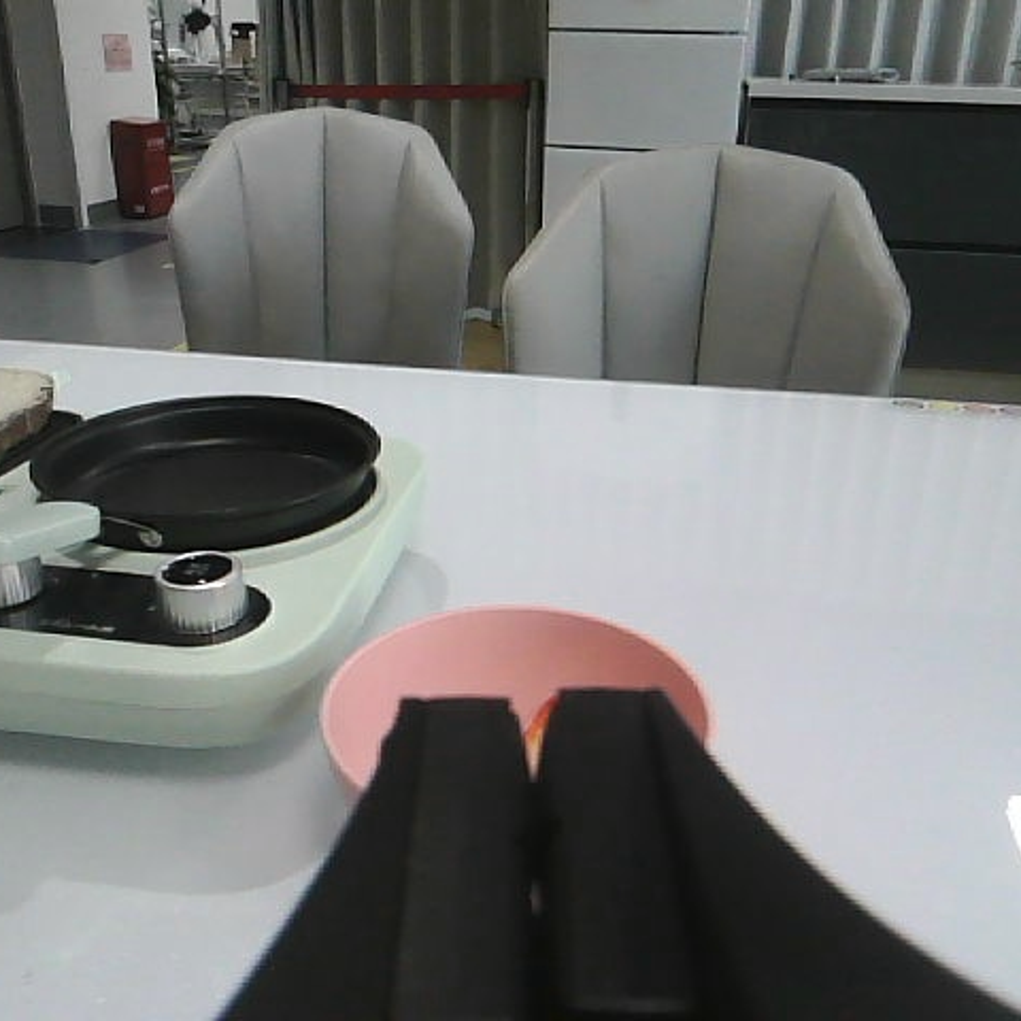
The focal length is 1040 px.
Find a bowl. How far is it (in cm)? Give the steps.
Pixel: (522, 654)
Edge pixels: (321, 712), (679, 661)
Apparent size = sqrt((679 - 321)**2 + (712 - 661)**2) = 362 px
Real size ~ 13.4 cm
Distance from the camera = focal length * real size / apparent size = 1040 * 13.4 / 362 = 38.5 cm
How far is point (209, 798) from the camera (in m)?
0.40
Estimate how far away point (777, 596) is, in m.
0.56
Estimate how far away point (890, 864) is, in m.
0.38
